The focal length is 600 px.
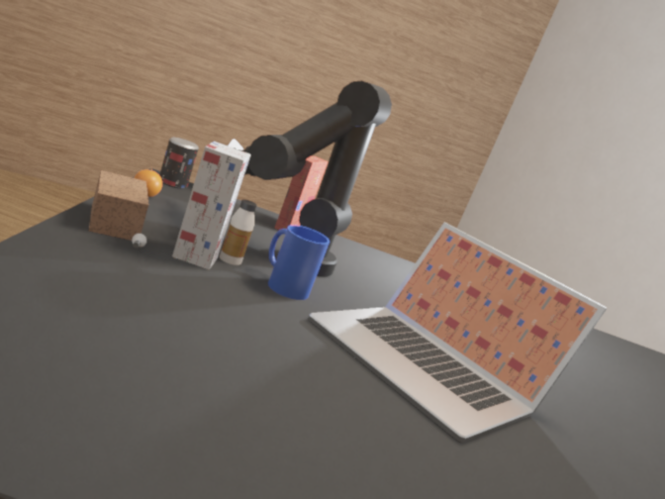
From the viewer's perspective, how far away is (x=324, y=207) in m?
1.196

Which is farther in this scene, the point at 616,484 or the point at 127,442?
the point at 616,484

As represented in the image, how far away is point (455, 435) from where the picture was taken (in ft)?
2.710

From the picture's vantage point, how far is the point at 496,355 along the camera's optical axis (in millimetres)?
1040

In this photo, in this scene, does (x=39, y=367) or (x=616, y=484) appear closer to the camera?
(x=39, y=367)

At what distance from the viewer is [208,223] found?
1.038 metres

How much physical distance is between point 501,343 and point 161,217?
2.314ft

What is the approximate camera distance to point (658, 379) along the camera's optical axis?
1.417 m

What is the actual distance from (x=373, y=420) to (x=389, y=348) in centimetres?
21.8

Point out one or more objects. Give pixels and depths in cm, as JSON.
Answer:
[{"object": "can", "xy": [178, 162], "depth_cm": 143.5}, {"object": "mug", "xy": [296, 261], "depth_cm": 105.6}, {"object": "box", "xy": [301, 192], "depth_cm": 140.4}]

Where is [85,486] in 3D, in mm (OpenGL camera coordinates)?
(-217, -209, -516)

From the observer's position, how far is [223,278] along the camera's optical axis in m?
1.050

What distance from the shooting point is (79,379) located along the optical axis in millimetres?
648

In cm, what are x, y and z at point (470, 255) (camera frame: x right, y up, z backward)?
(25.4, -1.2, -113.0)

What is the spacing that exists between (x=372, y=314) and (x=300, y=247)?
0.192 metres

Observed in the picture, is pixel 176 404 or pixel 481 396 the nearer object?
pixel 176 404

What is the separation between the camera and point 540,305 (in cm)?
103.5

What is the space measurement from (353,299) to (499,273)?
278mm
